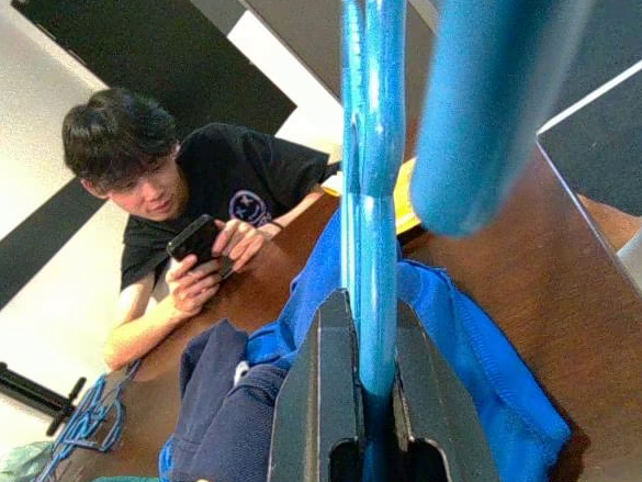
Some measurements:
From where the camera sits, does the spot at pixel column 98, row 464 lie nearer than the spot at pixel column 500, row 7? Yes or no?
no
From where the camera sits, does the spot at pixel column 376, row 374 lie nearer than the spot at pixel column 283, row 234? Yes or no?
yes
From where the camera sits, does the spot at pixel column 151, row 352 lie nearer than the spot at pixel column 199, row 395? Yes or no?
no
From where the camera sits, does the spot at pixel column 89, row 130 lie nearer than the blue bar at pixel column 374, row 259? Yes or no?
no
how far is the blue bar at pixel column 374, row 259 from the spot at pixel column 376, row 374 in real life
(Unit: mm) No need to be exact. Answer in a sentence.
The distance is about 19 millimetres.
